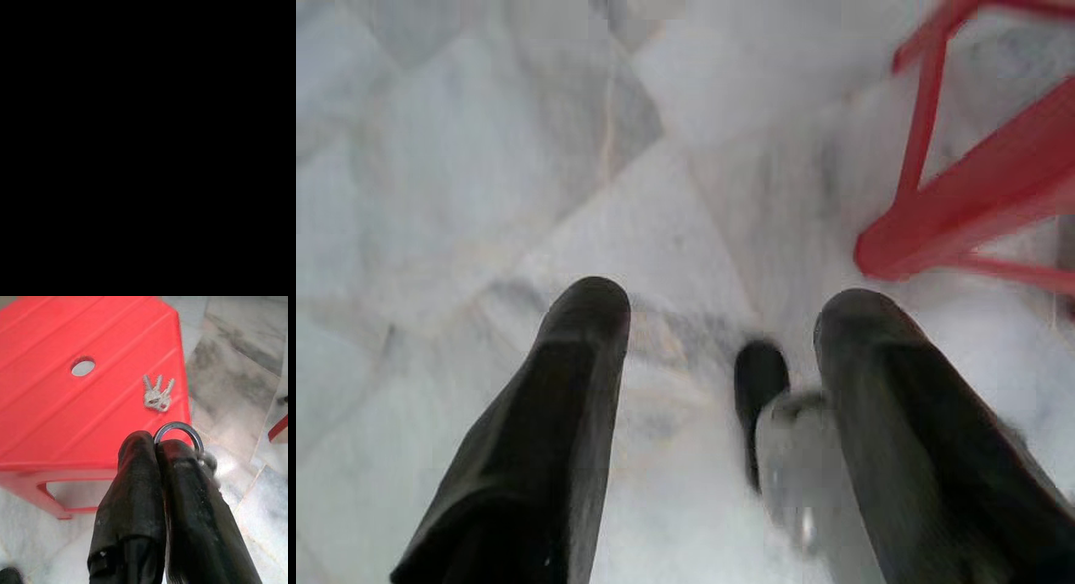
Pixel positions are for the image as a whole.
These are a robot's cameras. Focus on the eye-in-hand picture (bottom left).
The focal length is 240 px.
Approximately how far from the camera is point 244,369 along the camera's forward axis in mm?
851

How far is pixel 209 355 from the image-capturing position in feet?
2.862

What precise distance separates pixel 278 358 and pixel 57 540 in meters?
0.939

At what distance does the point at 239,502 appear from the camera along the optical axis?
2.275 feet

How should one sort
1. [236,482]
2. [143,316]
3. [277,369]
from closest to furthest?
[143,316], [236,482], [277,369]

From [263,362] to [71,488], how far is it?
779 mm

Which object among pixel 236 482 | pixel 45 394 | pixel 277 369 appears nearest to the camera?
pixel 45 394

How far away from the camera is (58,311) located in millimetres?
348

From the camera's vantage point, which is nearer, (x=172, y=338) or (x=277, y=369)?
(x=172, y=338)

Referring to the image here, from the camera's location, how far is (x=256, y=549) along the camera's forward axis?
2.137 feet

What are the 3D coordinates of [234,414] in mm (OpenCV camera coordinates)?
(296, -84, 792)

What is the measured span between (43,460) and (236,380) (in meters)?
0.751

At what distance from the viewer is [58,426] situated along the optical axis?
0.929 ft

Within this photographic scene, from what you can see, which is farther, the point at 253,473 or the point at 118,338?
the point at 253,473

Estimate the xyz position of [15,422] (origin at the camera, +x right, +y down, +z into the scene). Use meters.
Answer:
(-0.154, -0.021, 0.286)

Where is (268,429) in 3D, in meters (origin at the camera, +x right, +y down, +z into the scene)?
(0.399, -0.034, 0.773)

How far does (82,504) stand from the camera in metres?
0.678

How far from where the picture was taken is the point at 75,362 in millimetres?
314

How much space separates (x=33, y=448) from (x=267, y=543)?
659mm

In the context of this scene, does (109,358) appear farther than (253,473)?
No

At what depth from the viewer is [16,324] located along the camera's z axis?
1.115 feet

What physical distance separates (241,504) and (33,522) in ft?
1.929

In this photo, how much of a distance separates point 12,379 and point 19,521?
1.648 ft
